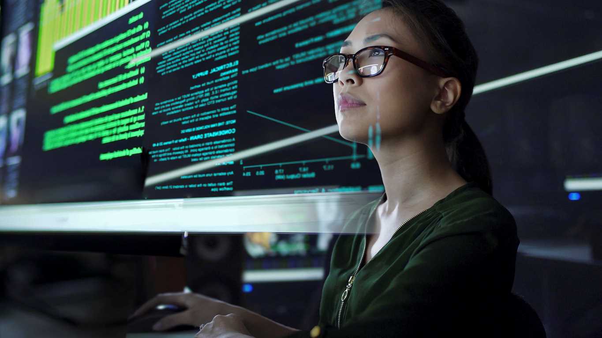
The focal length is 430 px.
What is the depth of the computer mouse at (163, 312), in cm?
74.2
